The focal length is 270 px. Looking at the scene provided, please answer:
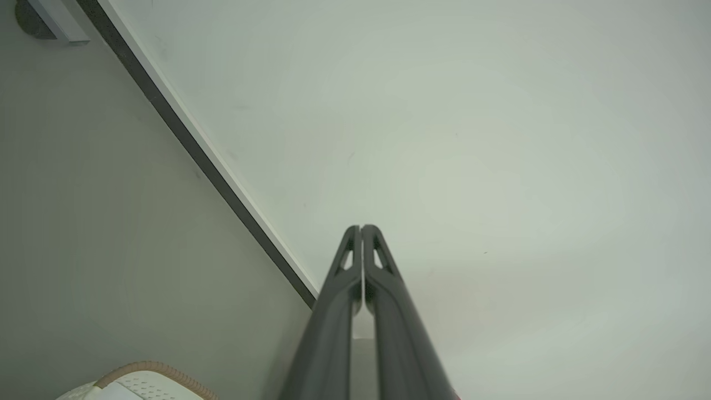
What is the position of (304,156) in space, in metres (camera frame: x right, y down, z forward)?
(-0.124, -0.134, 0.646)

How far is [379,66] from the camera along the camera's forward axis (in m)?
0.532

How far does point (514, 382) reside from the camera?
105.5 cm

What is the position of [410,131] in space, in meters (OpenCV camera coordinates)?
(0.121, -0.178, 0.593)

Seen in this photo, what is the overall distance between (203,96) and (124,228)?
1.053 feet

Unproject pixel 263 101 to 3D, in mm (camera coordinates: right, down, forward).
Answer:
(-202, -243, 587)

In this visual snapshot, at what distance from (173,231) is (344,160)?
408mm

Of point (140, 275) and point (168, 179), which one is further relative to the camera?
point (168, 179)

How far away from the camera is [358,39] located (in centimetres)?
51.1

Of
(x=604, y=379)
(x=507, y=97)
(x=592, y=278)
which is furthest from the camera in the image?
(x=604, y=379)

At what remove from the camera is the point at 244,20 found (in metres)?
0.510

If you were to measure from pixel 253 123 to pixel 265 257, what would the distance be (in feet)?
1.285

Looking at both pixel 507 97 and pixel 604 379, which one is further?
pixel 604 379

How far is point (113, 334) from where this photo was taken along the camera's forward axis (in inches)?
16.46

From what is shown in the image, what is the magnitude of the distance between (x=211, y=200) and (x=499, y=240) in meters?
0.766

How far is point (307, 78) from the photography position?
1.819 ft

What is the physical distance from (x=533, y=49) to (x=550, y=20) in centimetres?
5.0

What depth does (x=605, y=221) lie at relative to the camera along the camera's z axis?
659mm

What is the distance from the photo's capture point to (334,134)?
0.611m

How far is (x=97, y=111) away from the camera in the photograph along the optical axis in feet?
1.628

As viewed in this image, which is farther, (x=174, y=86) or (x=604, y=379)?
(x=604, y=379)

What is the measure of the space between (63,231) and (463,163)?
0.753m

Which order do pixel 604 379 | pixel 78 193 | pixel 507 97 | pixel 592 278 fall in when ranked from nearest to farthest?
pixel 78 193
pixel 507 97
pixel 592 278
pixel 604 379
